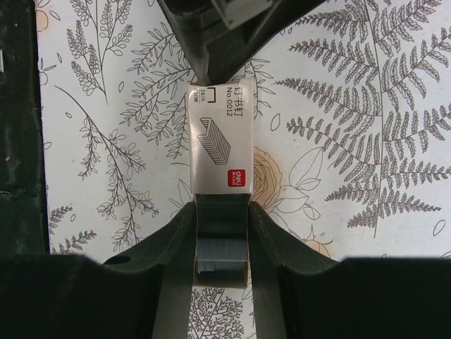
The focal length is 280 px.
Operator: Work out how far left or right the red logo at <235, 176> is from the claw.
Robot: 6 millimetres to the right.
